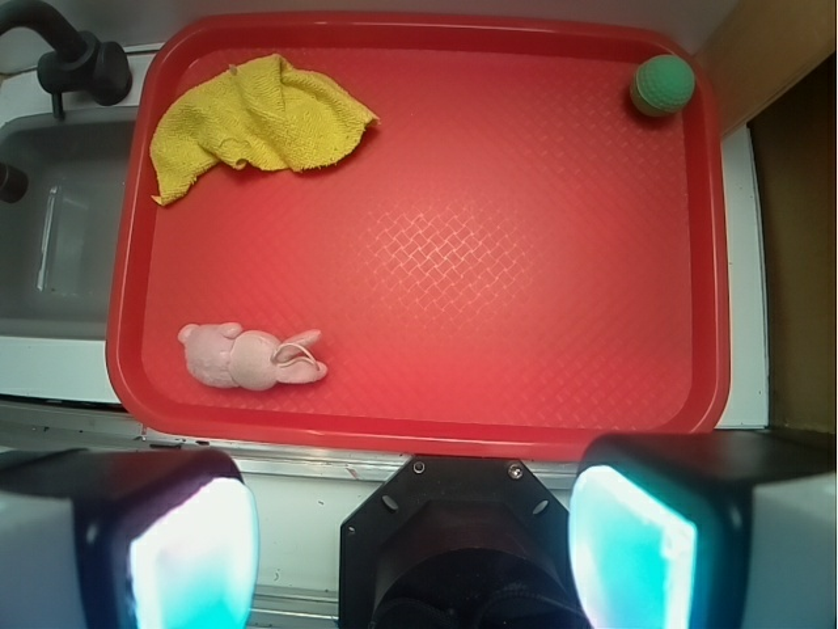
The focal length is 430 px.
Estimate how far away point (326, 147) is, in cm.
29.5
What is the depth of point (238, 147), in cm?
29.4
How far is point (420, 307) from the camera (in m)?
0.294
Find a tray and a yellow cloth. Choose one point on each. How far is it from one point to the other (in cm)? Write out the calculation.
Tray: pixel (524, 261), depth ≈ 29.3 cm
Yellow cloth: pixel (255, 121), depth ≈ 29.1 cm
Offset across the image ≈ 20.7 cm
Depth offset = 29.3 - 29.1 = 0.2 cm
Total distance = √(offset across the image² + depth offset²) = √(20.7² + 0.2²) = 20.7 cm
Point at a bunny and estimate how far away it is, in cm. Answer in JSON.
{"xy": [249, 355], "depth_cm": 26.3}
